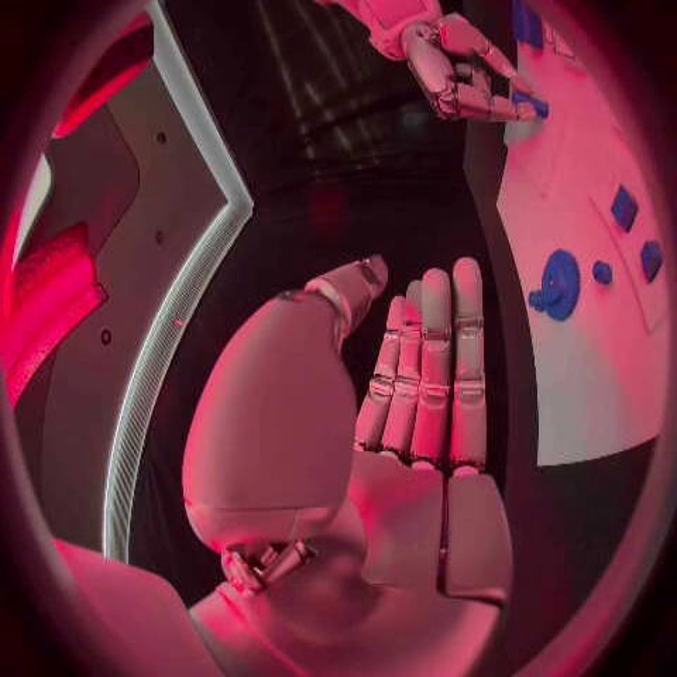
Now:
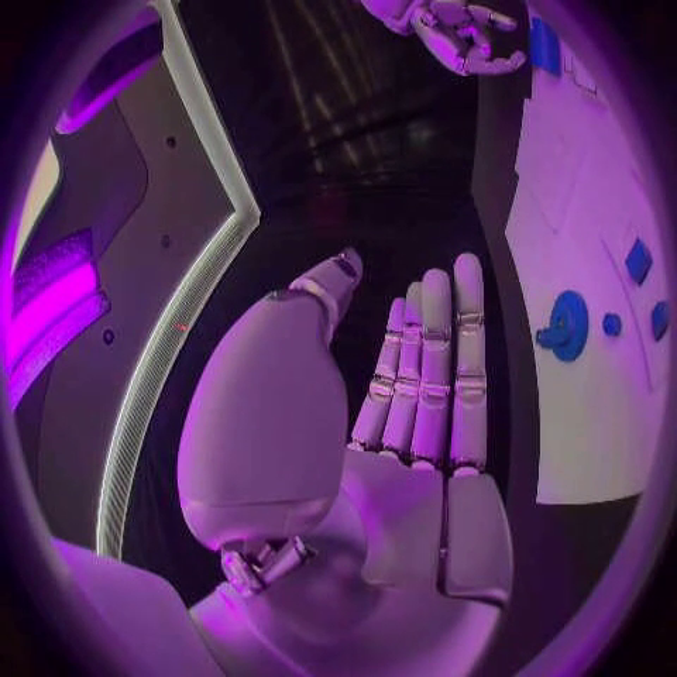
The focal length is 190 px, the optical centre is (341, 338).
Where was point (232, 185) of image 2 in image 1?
[223, 177]
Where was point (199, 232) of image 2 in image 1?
[192, 226]
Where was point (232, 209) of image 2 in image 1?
[224, 201]
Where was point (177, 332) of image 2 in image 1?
[174, 327]
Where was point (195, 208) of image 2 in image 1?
[187, 202]
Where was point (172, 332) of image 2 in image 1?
[170, 327]
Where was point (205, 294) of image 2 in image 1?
[200, 287]
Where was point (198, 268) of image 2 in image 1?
[192, 262]
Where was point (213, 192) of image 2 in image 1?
[205, 185]
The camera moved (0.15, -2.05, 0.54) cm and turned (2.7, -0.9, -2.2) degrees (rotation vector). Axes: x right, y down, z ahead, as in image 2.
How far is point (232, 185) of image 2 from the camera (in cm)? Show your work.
Same point in image 1: (223, 177)
Lens distortion: too large to triangulate
Depth: about 132.7 cm
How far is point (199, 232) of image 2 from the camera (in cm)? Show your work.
Same point in image 1: (192, 226)
Lens distortion: too large to triangulate
Depth: about 117.4 cm
